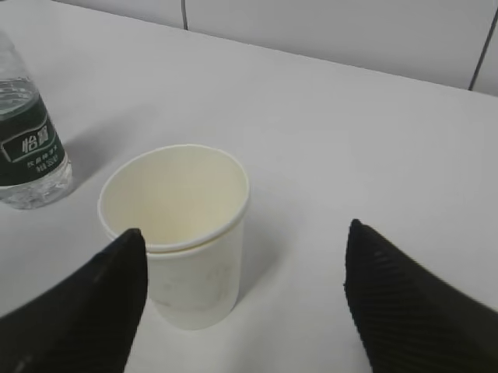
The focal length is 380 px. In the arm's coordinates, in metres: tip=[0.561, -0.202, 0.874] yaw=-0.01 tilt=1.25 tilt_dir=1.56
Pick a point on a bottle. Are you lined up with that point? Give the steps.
Bottle: at (27, 147)
Where the gripper would land if lowered vertically: below the image
Error right in the image ≈ -0.149 m
Error up in the image ≈ 0.142 m
Image right, in the arm's axes = (cos(yaw), sin(yaw)) = (cos(-0.01), sin(-0.01)) = (1.000, -0.010)
Image up, in the arm's axes = (-sin(yaw), cos(yaw)) = (0.010, 1.000)
Move = error right × image right + error up × image up = -0.149 × (1.000, -0.010) + 0.142 × (0.010, 1.000) = (-0.148, 0.143) m
Target = tip + move = (0.561, -0.202) + (-0.148, 0.143) = (0.413, -0.059) m
Distance to move = √((-0.148)² + 0.143²) = 0.206 m
Lined up (within 0.02 m)? 0.206 ≥ 0.02, so no
